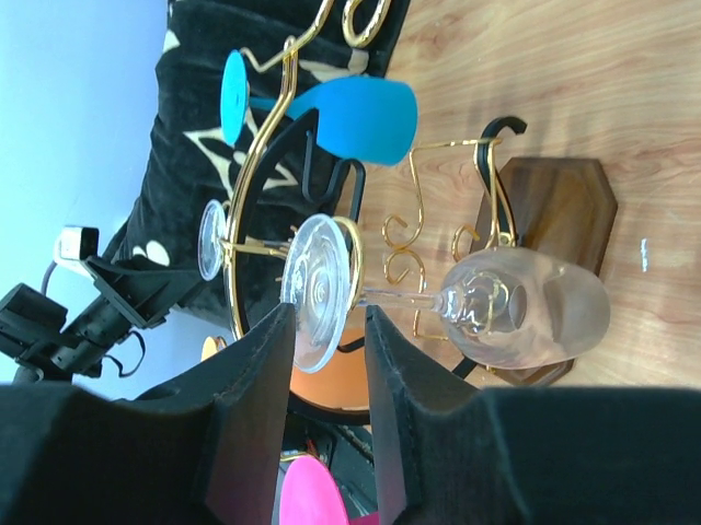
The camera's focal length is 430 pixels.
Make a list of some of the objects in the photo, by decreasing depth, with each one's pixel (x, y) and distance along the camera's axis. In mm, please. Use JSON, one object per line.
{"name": "black patterned cushion", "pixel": [191, 164], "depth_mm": 638}
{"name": "dark wooden hexagonal block", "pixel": [565, 209], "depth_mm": 372}

